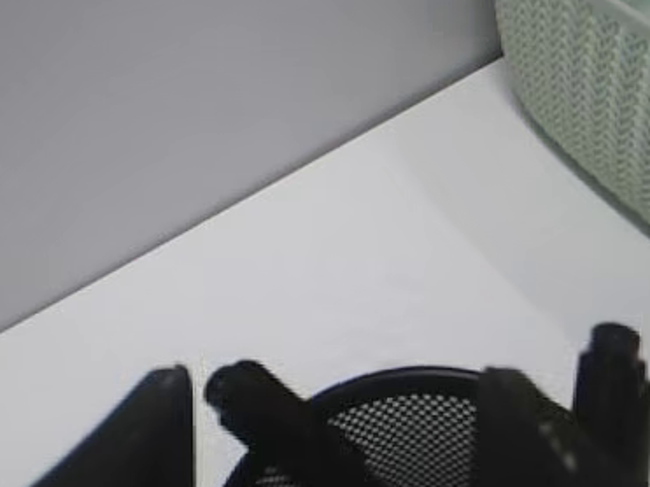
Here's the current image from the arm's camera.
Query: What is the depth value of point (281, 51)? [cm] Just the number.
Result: 30.0
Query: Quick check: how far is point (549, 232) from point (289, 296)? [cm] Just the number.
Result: 9.5
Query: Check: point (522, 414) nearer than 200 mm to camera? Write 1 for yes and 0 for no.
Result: 1
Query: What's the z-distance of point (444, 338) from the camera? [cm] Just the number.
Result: 28.6
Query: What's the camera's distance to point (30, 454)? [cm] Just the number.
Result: 27.6
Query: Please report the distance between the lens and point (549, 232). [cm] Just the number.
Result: 30.8
